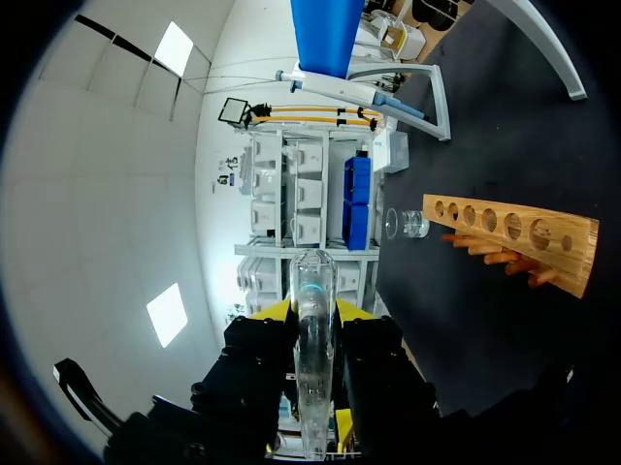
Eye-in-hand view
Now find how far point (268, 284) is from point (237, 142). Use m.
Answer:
1.72 m
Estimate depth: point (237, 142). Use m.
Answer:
2.26 m
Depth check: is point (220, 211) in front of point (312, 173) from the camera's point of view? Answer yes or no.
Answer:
no
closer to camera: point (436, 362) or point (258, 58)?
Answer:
point (436, 362)
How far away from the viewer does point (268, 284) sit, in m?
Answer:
2.01 m
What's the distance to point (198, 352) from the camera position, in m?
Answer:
2.24 m
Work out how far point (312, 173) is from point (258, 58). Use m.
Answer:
1.99 m
